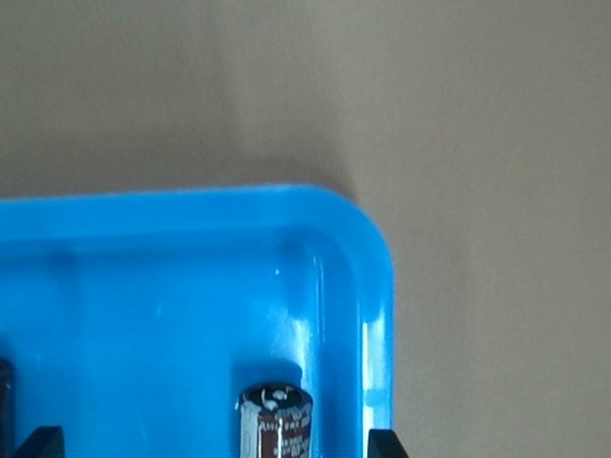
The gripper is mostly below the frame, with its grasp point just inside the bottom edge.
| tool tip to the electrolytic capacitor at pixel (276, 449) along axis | 0.030 m |
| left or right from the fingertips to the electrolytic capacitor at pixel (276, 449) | right |
